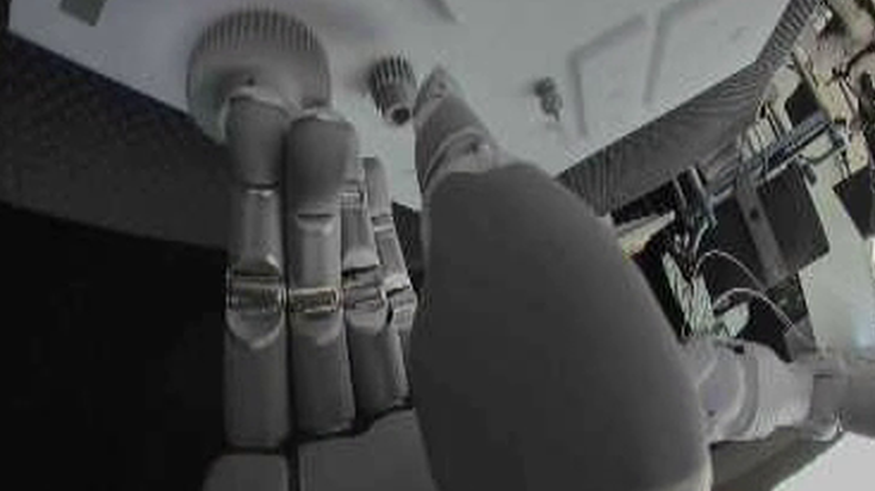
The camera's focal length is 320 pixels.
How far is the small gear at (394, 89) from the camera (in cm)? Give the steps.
Actual span ≈ 2.1 cm
Endpoints: (373, 101), (415, 79)
Apparent span = √((415 − 373)² + (101 − 79)²) = 47 px
Distance from the camera = focal length × actual span ÷ apparent span = 320 × 2.1 ÷ 47 = 14.3 cm
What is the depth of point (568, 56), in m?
0.174
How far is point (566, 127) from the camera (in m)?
0.251
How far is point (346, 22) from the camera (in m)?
0.113
